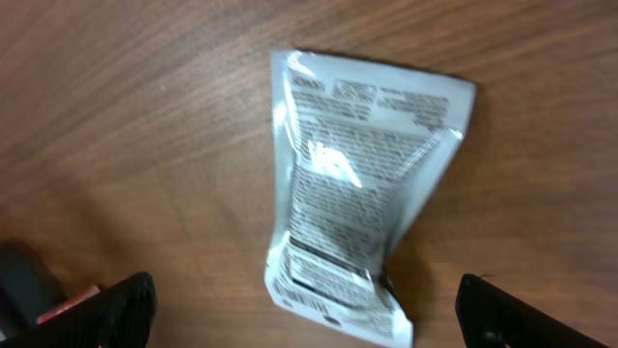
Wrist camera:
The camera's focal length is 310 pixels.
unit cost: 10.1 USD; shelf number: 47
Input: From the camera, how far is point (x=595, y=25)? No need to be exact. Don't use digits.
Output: Ten centimetres
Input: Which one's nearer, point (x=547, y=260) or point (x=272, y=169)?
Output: Point (x=547, y=260)
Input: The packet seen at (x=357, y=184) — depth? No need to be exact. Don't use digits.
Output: Twelve centimetres
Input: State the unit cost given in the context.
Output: 10.1 USD
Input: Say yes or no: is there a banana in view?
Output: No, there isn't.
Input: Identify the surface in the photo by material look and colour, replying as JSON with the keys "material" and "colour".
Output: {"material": "wood grain", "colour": "brown"}
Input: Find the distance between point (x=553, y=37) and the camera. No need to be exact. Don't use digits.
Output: Ten centimetres
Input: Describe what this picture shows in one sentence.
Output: A pale, shiny plastic packet covered in small printed text lies on a brown wood-grain surface, with dark gripper parts at the lower edges.
